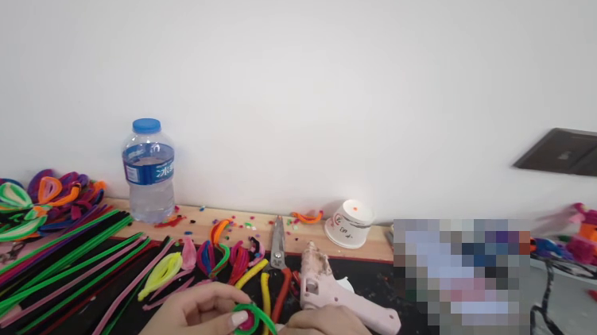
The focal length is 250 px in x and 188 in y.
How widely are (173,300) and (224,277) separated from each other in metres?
0.10

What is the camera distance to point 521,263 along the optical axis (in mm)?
448

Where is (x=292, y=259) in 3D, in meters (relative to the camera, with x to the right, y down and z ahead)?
(-0.015, 0.171, 0.415)

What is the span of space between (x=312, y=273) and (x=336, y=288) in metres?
0.03

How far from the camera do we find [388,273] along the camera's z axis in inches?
17.09

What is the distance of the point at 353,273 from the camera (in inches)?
16.54

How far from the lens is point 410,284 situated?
19.02 inches

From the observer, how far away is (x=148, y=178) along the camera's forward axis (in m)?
0.31

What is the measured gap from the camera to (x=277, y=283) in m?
0.38

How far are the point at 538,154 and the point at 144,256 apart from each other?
566 mm

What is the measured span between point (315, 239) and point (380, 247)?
4.18 inches

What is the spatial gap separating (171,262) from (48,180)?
261 millimetres

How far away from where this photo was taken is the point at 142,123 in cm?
26.9

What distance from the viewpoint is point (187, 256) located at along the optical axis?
36.5 centimetres

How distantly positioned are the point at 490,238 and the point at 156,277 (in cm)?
49.0

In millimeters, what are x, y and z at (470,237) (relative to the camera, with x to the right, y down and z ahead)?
(273, 142, 501)

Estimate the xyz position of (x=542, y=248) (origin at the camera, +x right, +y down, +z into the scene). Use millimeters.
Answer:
(379, 157, 509)

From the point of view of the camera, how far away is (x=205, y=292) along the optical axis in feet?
0.95
